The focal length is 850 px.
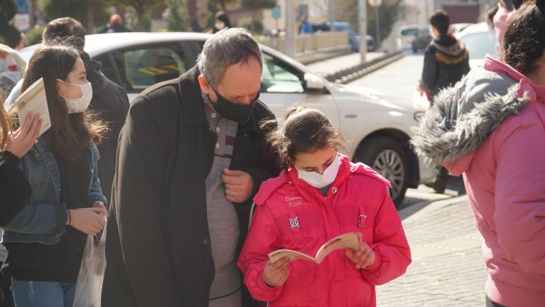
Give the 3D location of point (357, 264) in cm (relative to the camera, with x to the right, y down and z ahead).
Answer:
(29, 38, 289)

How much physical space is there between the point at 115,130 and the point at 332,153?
262 centimetres

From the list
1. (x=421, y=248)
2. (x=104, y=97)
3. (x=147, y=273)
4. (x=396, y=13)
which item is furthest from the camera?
(x=396, y=13)

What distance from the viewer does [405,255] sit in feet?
9.87

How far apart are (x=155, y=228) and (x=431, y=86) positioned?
7.27 m

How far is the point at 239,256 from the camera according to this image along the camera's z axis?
3.02 metres

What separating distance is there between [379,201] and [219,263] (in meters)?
0.62

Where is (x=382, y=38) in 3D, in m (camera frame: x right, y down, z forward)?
(8.58, -8.95, 65.94)

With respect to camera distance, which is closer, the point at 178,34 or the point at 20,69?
the point at 20,69

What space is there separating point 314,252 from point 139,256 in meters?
0.60

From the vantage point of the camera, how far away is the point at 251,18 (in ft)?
177

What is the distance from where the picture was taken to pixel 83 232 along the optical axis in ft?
12.5

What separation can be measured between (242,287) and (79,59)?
61.0 inches

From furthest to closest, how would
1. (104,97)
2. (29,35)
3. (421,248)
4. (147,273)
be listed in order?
1. (29,35)
2. (421,248)
3. (104,97)
4. (147,273)

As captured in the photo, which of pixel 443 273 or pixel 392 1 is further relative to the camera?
pixel 392 1

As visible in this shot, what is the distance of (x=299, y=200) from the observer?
2959 millimetres

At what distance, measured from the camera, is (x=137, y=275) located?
9.43ft

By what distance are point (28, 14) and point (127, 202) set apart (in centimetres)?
2810

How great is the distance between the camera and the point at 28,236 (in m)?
3.68

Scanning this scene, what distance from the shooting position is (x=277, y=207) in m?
2.97

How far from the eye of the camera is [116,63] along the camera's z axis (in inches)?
296

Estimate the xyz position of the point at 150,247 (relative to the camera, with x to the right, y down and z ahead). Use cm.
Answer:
(-41, 32, 287)

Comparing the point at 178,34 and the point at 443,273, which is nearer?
the point at 443,273
